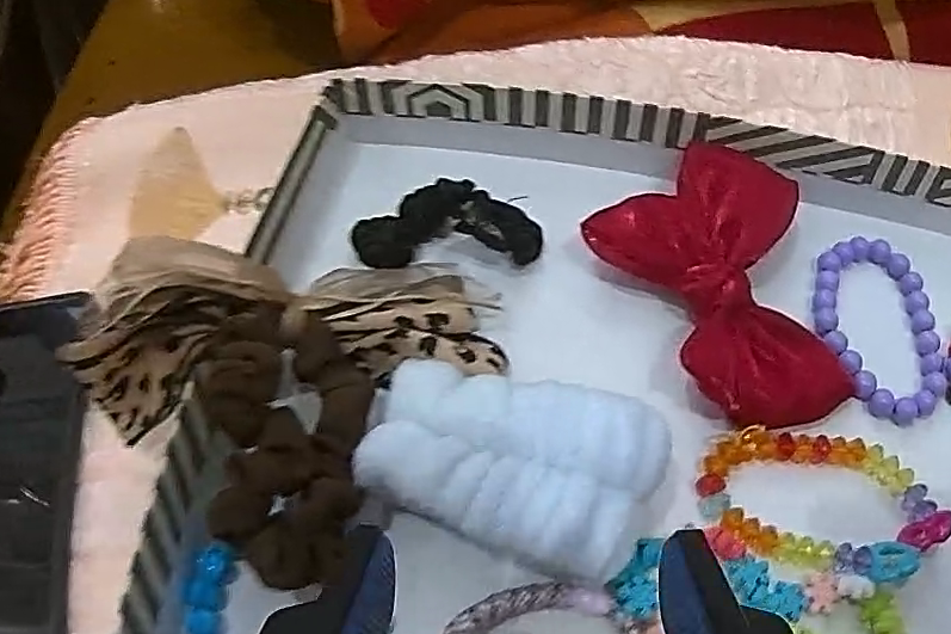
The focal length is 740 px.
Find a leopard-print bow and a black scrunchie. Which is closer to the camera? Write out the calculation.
Leopard-print bow: pixel (164, 302), depth ≈ 18.8 cm
Black scrunchie: pixel (449, 205), depth ≈ 24.1 cm
Compare the depths: 18.8 < 24.1
Closer: leopard-print bow
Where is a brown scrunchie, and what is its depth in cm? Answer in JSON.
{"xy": [296, 545], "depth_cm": 19.1}
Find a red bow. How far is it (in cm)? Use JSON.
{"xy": [695, 242], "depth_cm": 24.2}
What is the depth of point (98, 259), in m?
0.268
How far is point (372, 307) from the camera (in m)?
0.223
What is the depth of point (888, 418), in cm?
23.6
